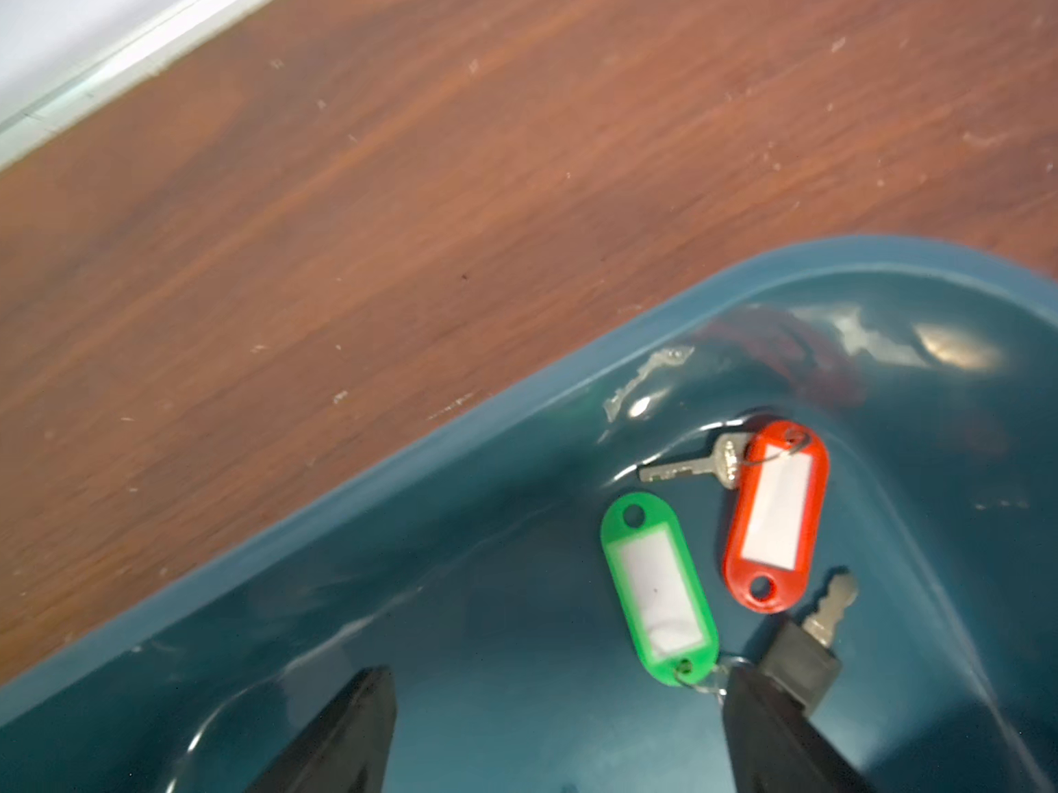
Does the green tag located at 669,620 measure less than 0.98 cm in width? -> no
As the camera sees it, how much left or right, up or down, and forward or back does the green tag located at 669,620 need to travel to get to the red oblong tag located at 783,474? I need it in centimeters. Positive means right and up and forward. -> (3.0, 3.4, 0.2)
Is the red oblong tag located at 783,474 narrow enough to fit in the gripper, which opens to 1 cm? -> no
